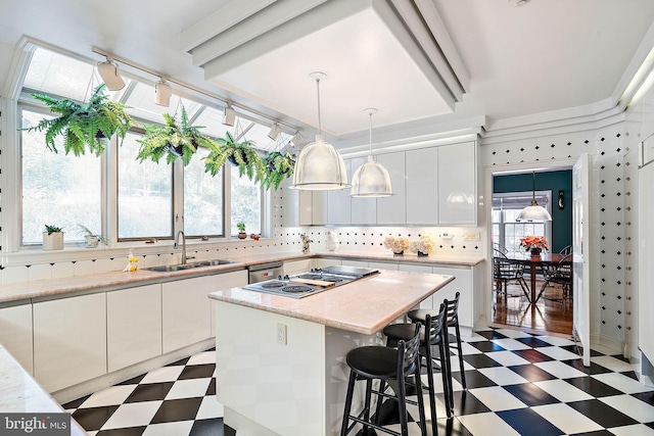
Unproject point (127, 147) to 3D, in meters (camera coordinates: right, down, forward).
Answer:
(-2.06, -0.73, 3.40)

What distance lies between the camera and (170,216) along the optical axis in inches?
149

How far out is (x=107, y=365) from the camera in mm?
2570

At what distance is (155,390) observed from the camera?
2580 mm

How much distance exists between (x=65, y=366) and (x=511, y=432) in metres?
3.05

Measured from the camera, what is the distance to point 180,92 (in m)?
3.02

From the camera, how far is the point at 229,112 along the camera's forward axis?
3.21m

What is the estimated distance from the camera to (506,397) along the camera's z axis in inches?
97.1

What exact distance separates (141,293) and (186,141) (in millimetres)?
1408

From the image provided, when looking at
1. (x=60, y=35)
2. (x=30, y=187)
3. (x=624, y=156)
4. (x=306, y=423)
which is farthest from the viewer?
(x=624, y=156)

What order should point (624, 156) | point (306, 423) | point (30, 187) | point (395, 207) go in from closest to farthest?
1. point (306, 423)
2. point (30, 187)
3. point (624, 156)
4. point (395, 207)

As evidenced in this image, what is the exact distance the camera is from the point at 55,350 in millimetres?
2311

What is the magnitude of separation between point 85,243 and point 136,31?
205 cm

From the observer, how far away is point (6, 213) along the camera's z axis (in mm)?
2576

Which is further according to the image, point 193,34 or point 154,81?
point 154,81

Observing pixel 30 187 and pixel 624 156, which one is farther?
pixel 624 156

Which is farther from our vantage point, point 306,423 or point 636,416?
point 636,416

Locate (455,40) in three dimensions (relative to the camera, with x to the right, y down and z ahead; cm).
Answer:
(87, -121, 224)

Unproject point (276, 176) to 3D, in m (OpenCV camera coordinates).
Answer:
(-0.63, -0.52, 4.11)

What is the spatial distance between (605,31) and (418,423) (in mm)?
2844

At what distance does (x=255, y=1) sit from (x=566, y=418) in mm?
3248

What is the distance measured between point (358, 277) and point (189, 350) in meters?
1.84

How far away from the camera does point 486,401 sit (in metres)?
2.41
